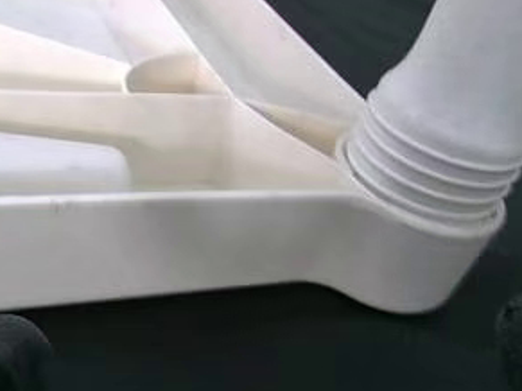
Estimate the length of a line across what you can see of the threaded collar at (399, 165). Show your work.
True size: about 5.0 cm
Endpoints: (342, 144), (502, 203)
Size in pixels = sqrt((502 - 342)^2 + (203 - 144)^2) = 171 px
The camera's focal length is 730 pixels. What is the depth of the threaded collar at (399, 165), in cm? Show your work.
Distance from the camera = focal length * true size / size in pixels = 730 * 5.0 / 171 = 21.3 cm
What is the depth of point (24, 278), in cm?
18.5
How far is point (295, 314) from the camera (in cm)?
22.8
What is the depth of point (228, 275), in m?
0.214
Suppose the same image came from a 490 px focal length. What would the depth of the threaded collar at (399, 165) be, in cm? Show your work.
Distance from the camera = focal length * true size / size in pixels = 490 * 5.0 / 171 = 14.3 cm
